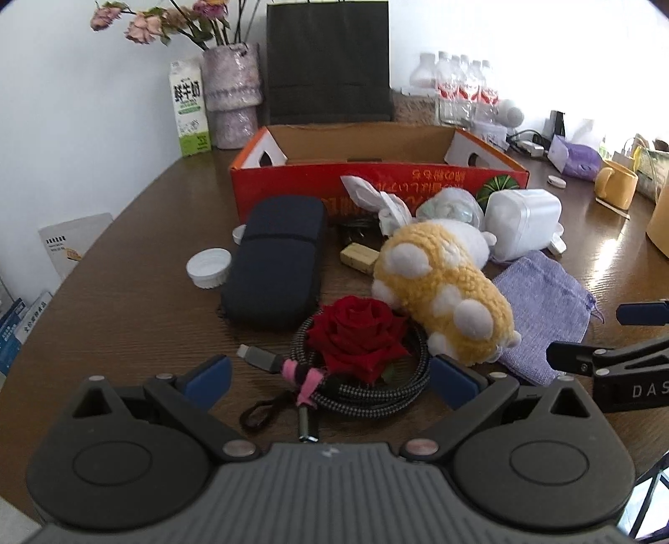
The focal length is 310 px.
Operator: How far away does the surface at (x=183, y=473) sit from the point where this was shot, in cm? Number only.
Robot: 4.7
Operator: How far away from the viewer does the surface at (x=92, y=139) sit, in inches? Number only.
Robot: 25.6
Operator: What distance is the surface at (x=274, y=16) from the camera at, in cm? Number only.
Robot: 46.0
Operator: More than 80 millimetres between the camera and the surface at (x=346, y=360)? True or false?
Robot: True.
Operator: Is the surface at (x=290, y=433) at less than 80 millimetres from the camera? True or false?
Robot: False.
